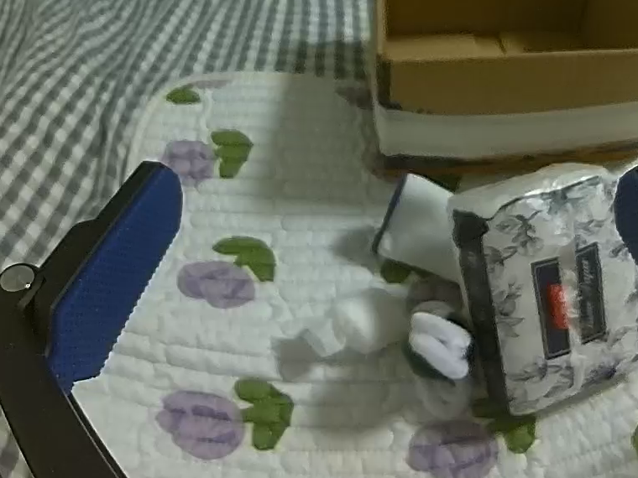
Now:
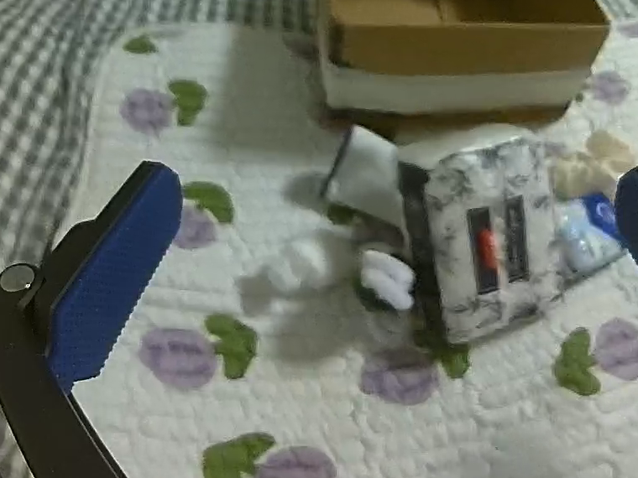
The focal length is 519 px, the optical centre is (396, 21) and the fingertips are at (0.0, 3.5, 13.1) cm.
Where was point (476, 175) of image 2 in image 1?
[542, 222]
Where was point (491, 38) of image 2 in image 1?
[556, 69]
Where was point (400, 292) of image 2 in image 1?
[453, 358]
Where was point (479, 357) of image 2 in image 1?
[548, 429]
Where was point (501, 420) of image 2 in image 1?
out of view
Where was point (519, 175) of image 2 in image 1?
[593, 220]
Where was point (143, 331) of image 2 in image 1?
[165, 393]
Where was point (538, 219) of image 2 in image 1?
[616, 269]
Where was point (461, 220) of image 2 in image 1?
[526, 275]
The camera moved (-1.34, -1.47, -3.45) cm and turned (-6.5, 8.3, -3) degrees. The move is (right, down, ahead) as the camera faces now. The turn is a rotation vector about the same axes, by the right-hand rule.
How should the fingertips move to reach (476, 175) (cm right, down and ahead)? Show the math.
Match in image 1: (542, 222)
Lens distortion: too large to triangulate
Estimated depth ≈ 27.1 cm
Right of the camera ≈ 4.3 cm
Down from the camera ≈ 8.4 cm
Offset = (right, down, depth) − fingertips = (4.3, 8.4, 27.1) − (0.0, 3.5, 13.1) = (4.3, 4.9, 14.0) cm
Between the fingers? no
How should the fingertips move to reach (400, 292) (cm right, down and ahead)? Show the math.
Match in image 1: (453, 358)
Lens distortion: too large to triangulate
Estimated depth ≈ 24.7 cm
Right of the camera ≈ 0.2 cm
Down from the camera ≈ 14.3 cm
Offset = (right, down, depth) − fingertips = (0.2, 14.3, 24.7) − (0.0, 3.5, 13.1) = (0.2, 10.8, 11.6) cm
Between the fingers? no
